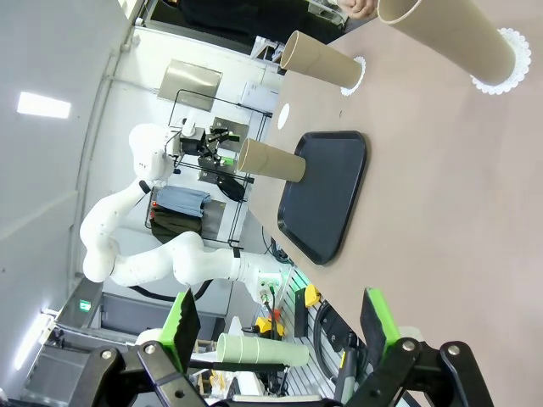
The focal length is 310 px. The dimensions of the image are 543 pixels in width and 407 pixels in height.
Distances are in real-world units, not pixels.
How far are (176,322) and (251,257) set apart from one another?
97.2 centimetres

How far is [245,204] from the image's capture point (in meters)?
4.659

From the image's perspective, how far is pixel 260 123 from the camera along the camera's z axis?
4.383 m

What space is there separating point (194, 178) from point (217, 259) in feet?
11.374

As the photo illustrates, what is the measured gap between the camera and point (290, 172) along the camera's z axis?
29.42 inches

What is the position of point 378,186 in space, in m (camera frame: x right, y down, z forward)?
(0.169, -0.044, 0.473)

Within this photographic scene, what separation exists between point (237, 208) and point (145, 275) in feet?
12.023

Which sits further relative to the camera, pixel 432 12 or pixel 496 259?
pixel 496 259

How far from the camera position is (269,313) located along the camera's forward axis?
1.021 metres

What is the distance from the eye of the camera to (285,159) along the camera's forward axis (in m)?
0.735

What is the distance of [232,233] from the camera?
15.263 ft

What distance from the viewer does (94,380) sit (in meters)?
0.082

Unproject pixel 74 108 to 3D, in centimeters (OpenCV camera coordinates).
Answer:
(-239.0, -128.2, 301.7)

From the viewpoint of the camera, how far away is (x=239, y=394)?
105.7cm

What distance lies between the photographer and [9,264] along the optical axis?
2.268 m

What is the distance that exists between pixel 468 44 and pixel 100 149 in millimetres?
4626

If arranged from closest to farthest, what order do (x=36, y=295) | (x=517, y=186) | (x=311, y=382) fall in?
(x=517, y=186), (x=311, y=382), (x=36, y=295)

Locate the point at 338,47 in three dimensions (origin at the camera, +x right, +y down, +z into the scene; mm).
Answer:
(173, -440, 716)

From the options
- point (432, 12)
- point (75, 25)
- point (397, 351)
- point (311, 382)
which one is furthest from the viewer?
point (75, 25)

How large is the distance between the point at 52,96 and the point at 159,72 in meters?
1.775

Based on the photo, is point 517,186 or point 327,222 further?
point 327,222

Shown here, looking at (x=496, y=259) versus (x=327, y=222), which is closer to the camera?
(x=496, y=259)

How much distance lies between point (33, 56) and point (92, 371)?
3138 mm
